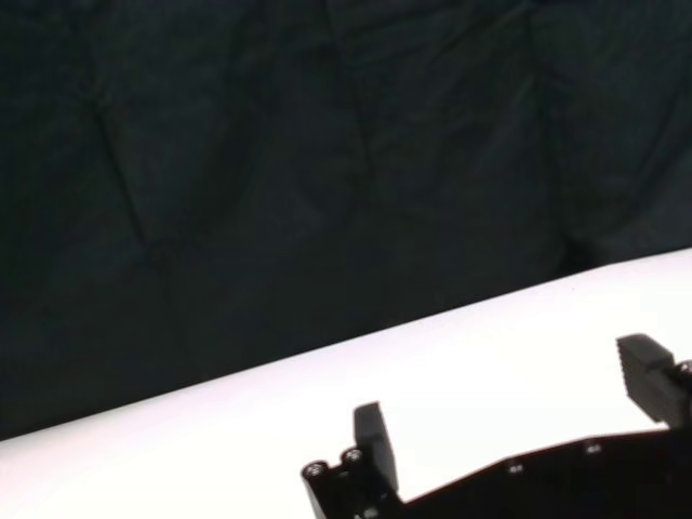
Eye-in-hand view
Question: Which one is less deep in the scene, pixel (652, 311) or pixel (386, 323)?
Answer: Should be pixel (652, 311).

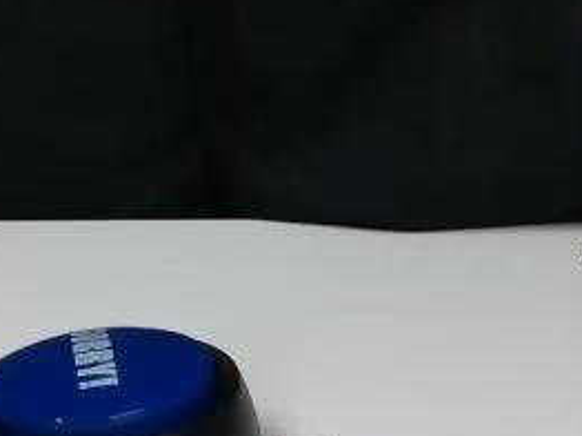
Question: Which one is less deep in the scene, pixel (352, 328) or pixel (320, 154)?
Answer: Should be pixel (352, 328).

